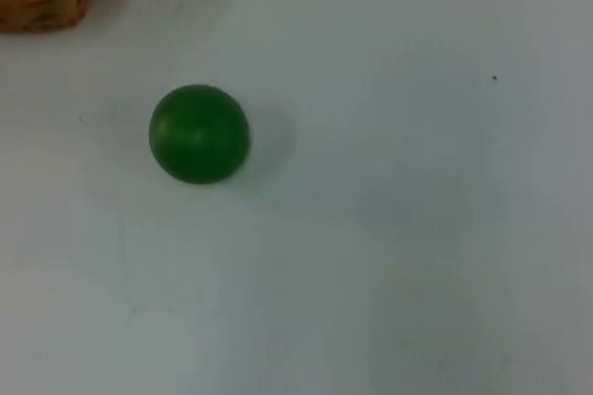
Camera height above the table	361 mm
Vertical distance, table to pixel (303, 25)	0 mm
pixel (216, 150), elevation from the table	31 mm
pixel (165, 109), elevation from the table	36 mm
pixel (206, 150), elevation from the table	32 mm
